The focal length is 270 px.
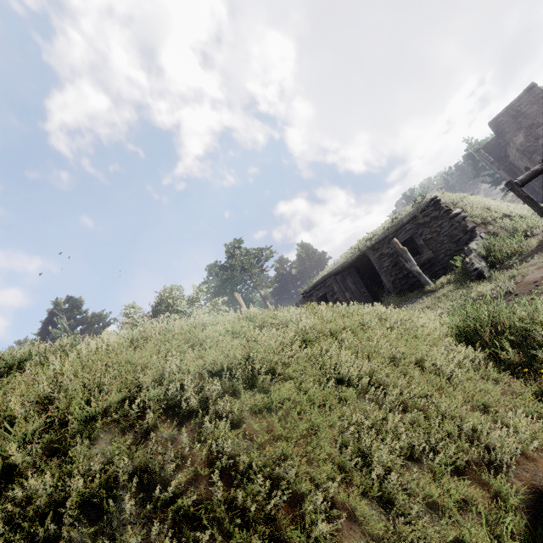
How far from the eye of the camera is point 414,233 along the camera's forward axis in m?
11.1

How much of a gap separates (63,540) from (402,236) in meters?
12.4

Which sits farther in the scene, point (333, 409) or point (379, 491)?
point (333, 409)

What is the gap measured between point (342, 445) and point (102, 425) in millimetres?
1796

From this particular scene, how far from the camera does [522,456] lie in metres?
2.19

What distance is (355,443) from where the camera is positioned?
211 cm

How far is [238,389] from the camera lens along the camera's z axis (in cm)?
244

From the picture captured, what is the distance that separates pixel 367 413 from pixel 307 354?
89 centimetres

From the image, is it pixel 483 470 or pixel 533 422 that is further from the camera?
pixel 533 422

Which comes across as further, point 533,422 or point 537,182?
point 537,182

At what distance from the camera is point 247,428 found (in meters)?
2.15

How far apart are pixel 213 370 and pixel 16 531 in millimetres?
1443

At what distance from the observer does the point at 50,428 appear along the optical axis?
72.7 inches

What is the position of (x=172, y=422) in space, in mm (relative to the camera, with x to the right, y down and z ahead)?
(-758, 1161, 2082)

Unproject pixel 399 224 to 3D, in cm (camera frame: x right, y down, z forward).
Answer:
(542, -200, 1152)

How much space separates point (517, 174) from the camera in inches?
1008

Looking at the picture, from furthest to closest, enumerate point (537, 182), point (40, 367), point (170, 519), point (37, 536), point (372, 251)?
point (537, 182)
point (372, 251)
point (40, 367)
point (170, 519)
point (37, 536)

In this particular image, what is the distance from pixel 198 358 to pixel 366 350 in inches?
80.2

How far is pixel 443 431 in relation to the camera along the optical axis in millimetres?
2352

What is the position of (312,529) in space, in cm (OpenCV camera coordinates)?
(25, 157, 165)

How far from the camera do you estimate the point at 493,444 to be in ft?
7.26

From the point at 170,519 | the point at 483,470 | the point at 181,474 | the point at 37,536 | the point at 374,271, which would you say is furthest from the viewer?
the point at 374,271

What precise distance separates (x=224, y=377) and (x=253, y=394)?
322 mm
